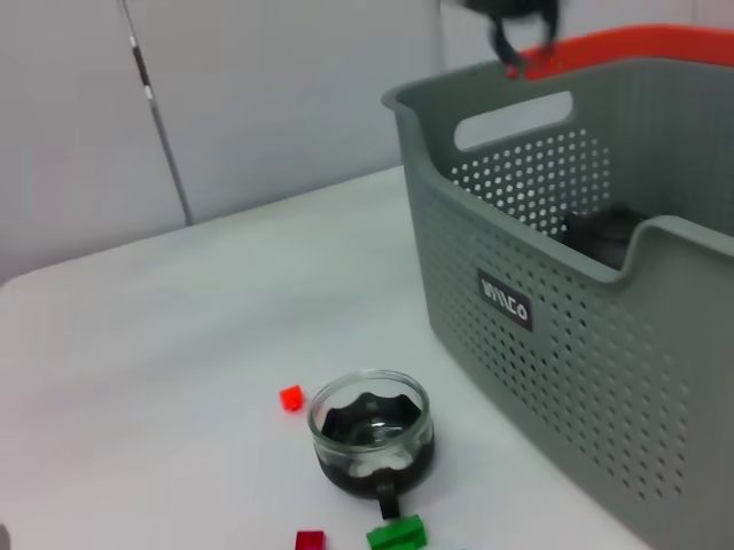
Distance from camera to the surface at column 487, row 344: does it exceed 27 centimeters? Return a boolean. True
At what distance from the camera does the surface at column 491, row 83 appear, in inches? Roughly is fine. 22 inches.
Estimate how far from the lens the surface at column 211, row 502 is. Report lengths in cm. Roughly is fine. 46 centimeters.
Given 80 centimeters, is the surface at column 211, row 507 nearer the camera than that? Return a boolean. True
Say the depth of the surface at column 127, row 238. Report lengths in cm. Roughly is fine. 88 centimeters.
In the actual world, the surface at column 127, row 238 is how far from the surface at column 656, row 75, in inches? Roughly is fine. 25 inches.
